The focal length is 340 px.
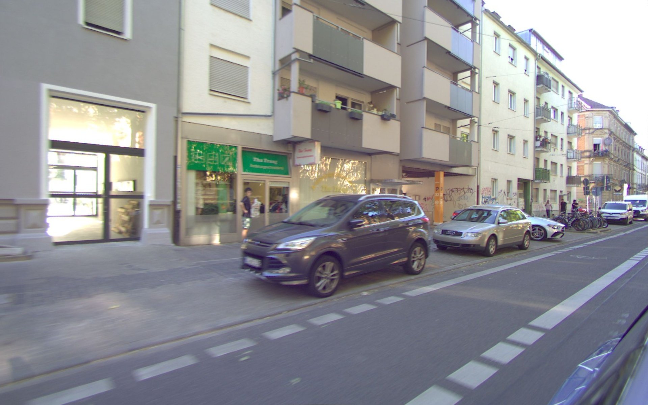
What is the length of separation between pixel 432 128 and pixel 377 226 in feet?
37.8

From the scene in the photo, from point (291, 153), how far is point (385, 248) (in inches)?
287

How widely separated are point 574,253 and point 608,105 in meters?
54.6

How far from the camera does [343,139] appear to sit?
40.8 ft

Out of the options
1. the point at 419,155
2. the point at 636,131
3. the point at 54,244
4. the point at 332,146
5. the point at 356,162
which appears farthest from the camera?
the point at 636,131

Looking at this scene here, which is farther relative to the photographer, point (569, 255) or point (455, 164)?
point (455, 164)

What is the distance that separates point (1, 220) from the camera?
7.53 meters

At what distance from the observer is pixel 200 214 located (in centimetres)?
1100

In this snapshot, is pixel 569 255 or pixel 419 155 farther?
pixel 419 155

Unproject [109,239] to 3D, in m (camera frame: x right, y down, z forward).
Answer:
(-5.74, 1.08, 9.16)

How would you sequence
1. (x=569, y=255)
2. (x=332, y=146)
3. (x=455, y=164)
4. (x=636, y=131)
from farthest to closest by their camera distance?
(x=636, y=131) > (x=455, y=164) > (x=332, y=146) > (x=569, y=255)

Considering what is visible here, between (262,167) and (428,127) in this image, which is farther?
(428,127)

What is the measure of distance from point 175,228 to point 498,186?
2295 centimetres

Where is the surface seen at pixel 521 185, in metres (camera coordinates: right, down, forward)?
(17.57, -1.07, 29.09)

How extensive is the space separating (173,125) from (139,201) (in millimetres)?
2537

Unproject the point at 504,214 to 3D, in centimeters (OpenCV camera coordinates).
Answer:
(606, 49, 1101)

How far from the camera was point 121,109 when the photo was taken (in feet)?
33.4

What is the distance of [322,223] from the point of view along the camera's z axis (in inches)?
232

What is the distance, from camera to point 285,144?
41.2 ft

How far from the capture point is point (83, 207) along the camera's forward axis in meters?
8.77

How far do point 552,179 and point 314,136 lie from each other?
31.7 meters

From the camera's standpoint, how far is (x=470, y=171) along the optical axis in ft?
72.7

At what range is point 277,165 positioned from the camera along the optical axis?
490 inches
